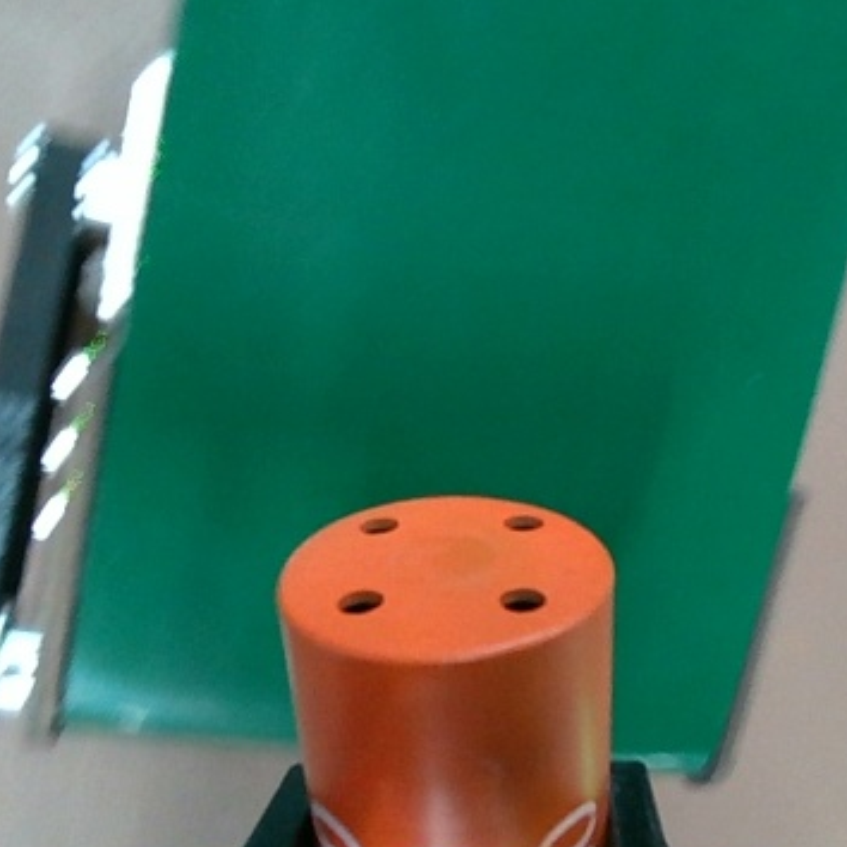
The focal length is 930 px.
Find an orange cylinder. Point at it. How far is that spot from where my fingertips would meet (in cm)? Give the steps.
Where the fingertips would meet: pixel (468, 813), depth ≈ 16.4 cm
Orange cylinder: pixel (448, 620), depth ≈ 11.2 cm
Forward = object depth - fingertip depth = 11.2 - 16.4 = -5.2 cm
Right of the fingertips ≈ 0.1 cm
Down from the fingertips ≈ -4.3 cm
Straight-line distance = √(forward² + right² + down²) = √((-5.2)² + 0.1² + (-4.3)²) = 6.7 cm
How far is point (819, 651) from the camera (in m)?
0.32
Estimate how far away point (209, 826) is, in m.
0.27
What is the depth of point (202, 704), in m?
0.19
